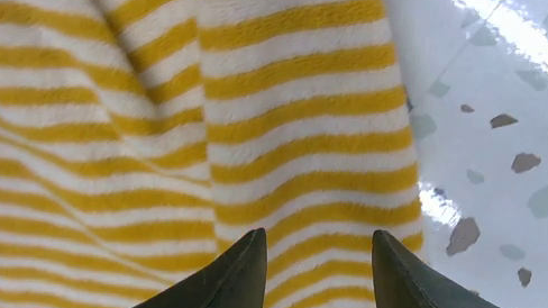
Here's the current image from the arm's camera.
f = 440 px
How far is the striped towel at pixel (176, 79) laterally from where the fingertips are, in centimeters? No need to be exact. Spell it out.
Answer: left: six centimetres
What is the depth value of the striped towel, in centimeters? No need to be exact. Spell it out.
Answer: eighteen centimetres
